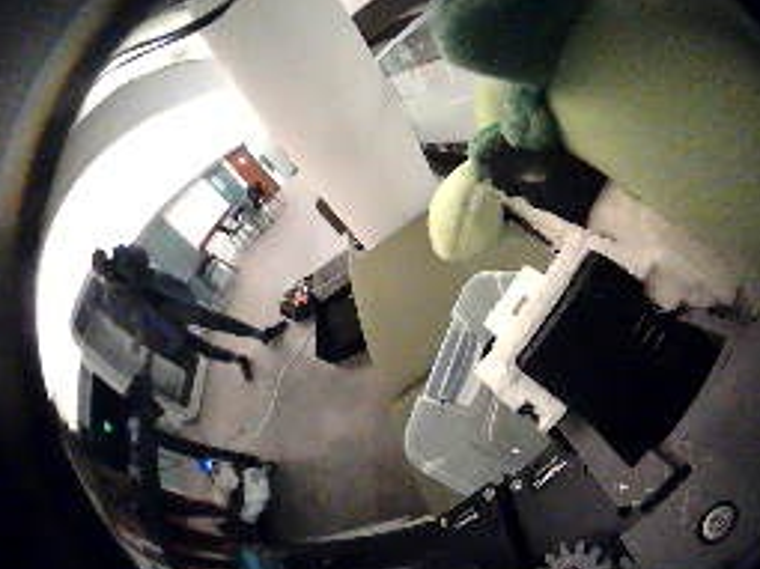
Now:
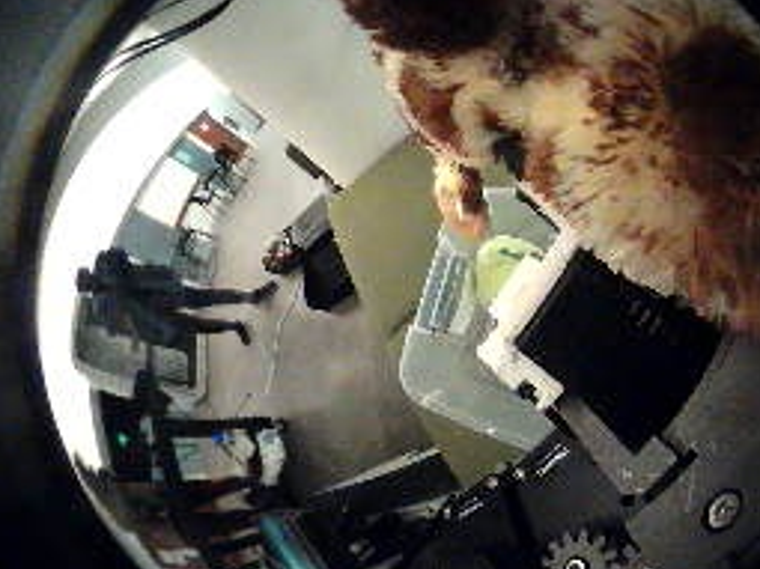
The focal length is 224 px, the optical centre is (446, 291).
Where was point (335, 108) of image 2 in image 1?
[366, 174]
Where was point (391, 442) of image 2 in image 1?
[384, 507]
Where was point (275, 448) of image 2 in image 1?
[260, 488]
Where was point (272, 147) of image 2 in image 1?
[303, 196]
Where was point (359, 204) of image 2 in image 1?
[379, 265]
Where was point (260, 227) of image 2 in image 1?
[281, 271]
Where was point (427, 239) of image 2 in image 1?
[441, 309]
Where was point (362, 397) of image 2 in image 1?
[358, 456]
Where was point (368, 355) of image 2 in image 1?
[370, 415]
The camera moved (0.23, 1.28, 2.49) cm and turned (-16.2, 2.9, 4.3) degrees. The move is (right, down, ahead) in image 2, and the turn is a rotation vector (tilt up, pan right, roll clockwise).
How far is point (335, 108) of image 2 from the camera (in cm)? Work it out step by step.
Same point in image 1: (366, 174)
Lens distortion: too large to triangulate
Depth by eye ≈ 65.4 cm
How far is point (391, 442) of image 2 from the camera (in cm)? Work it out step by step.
Same point in image 1: (384, 507)
Lens distortion: too large to triangulate
Depth by eye ≈ 90.2 cm
